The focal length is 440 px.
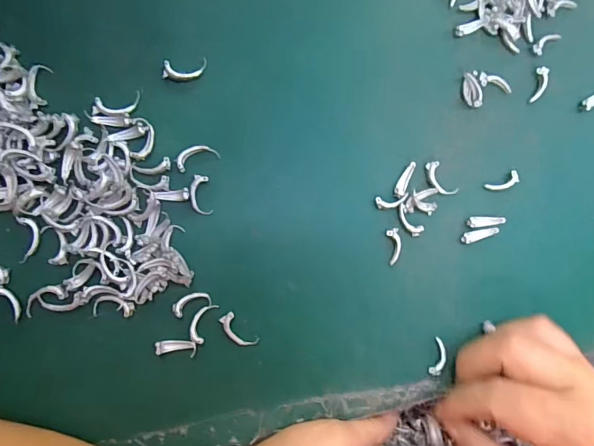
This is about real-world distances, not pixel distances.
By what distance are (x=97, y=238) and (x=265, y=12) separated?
15.1 cm

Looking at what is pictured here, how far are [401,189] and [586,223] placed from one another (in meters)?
0.116

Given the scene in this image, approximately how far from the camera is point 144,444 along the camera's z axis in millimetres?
229

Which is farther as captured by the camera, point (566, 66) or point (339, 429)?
point (566, 66)

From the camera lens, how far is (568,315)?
0.836ft

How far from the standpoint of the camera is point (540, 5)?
25.9 centimetres

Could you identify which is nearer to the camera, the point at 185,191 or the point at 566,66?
the point at 185,191

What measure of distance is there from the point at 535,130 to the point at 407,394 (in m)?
0.169

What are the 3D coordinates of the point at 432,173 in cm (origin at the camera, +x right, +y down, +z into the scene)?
(7.6, -2.7, 24.9)

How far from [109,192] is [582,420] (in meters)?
0.244

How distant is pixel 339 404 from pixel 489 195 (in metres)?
0.146

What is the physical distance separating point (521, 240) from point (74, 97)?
0.255 metres

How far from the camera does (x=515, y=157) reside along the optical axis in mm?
258

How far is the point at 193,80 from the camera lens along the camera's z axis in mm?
243

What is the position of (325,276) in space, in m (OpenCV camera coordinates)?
(0.016, 0.030, 0.246)

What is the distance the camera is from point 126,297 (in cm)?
22.5

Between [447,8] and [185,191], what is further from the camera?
[447,8]

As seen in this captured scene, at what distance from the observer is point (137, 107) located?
238 mm

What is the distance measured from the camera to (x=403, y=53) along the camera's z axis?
0.257m

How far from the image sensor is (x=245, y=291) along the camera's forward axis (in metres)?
0.241

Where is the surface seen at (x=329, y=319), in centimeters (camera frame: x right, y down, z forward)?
(1.8, 5.4, 24.4)
